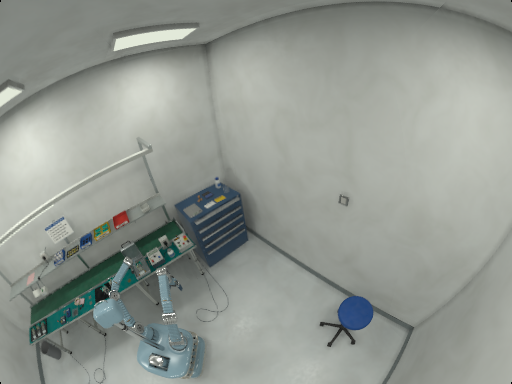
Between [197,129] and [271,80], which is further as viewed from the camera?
[197,129]

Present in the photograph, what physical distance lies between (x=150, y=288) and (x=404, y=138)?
314.9 cm

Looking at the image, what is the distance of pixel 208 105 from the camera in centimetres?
213.5

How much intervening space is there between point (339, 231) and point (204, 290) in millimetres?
1752

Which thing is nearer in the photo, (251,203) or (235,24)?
(235,24)

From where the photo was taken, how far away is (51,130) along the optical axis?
0.982m

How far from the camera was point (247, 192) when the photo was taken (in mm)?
2508

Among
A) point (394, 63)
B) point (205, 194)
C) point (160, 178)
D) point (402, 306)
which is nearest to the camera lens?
point (394, 63)

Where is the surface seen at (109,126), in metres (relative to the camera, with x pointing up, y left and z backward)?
(0.646, 1.444, -1.431)

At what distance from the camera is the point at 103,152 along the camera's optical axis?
1.475 metres

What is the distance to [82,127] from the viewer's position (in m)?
1.225

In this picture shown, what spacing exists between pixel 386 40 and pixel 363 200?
1125 mm

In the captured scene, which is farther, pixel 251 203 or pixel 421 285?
pixel 251 203

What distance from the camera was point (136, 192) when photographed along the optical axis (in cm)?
188.6

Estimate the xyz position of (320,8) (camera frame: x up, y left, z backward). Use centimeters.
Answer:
(120.6, -42.4, -79.8)

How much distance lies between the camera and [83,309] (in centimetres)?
109.1

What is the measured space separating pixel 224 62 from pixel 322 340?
10.110 feet

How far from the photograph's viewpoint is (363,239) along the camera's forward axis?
1441 mm

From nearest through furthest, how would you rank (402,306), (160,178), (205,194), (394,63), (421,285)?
(394,63)
(421,285)
(402,306)
(160,178)
(205,194)

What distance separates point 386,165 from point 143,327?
7.333 feet

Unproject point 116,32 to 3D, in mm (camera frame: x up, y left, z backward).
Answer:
(995, 870, -668)

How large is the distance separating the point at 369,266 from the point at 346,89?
1.515 meters

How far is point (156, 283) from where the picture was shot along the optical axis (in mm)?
2227
